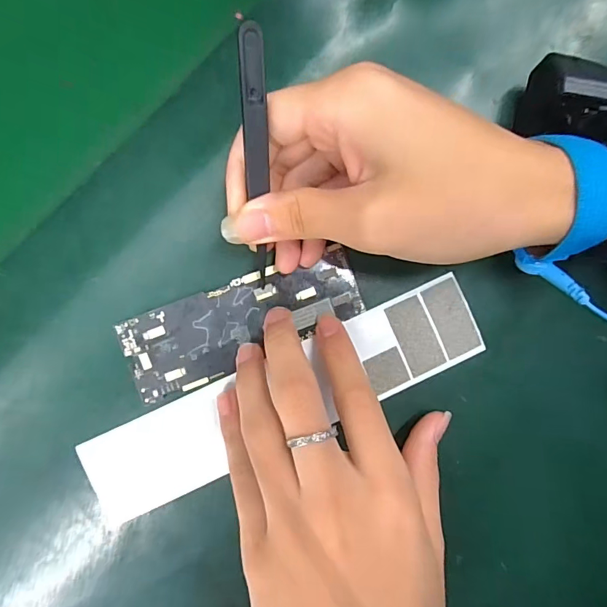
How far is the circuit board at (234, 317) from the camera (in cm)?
22.9
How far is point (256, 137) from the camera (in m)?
0.186
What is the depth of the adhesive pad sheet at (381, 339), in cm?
23.1
